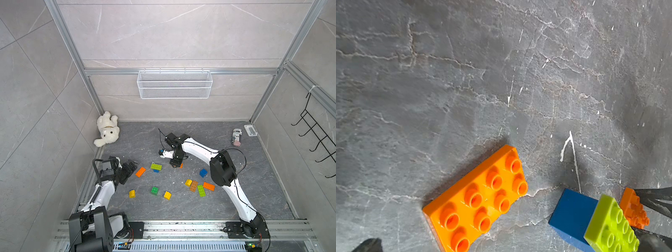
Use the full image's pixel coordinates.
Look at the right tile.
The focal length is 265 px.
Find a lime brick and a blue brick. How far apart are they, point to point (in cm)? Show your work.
Lime brick: at (611, 233), depth: about 18.3 cm
Blue brick: at (572, 217), depth: about 20.7 cm
Difference across the image: about 2.2 cm
Depth difference = 20.7 - 18.3 = 2.4 cm
Total distance = sqrt(difference across the image^2 + depth difference^2) = sqrt(2.2^2 + 2.4^2) = 3.3 cm
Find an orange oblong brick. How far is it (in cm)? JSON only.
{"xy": [475, 204], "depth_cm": 14.9}
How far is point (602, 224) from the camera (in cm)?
18.1
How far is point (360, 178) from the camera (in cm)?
11.8
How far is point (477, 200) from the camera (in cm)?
15.0
